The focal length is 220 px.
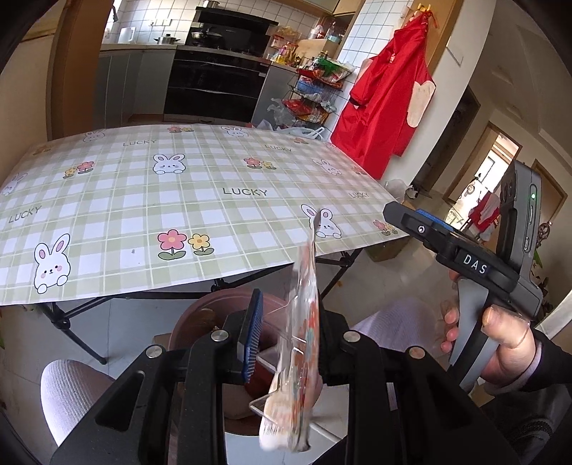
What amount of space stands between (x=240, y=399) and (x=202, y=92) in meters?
2.242

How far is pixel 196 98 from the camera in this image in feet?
5.478

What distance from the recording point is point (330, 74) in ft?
4.389

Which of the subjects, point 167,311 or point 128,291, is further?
point 167,311

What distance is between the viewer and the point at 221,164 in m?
0.467

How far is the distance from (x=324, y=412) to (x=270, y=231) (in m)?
0.677

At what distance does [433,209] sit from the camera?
2925 millimetres

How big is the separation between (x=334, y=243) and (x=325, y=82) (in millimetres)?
1541

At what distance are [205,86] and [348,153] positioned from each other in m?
1.525

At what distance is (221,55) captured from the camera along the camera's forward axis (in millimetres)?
1415

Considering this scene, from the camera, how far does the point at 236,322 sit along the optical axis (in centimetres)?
9.0

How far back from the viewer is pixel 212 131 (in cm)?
59.9

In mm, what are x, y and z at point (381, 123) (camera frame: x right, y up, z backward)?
(446, 524, -838)

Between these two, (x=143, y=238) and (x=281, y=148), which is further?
(x=281, y=148)

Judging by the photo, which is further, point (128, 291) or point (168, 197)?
point (168, 197)

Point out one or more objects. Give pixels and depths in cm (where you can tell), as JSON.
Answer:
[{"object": "wrapper", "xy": [300, 343]}, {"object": "red apron", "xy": [385, 100], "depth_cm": 77.4}]

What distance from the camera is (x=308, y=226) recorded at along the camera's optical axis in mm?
406

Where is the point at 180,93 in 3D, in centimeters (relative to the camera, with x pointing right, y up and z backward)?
(-97.6, 135.0, -157.0)
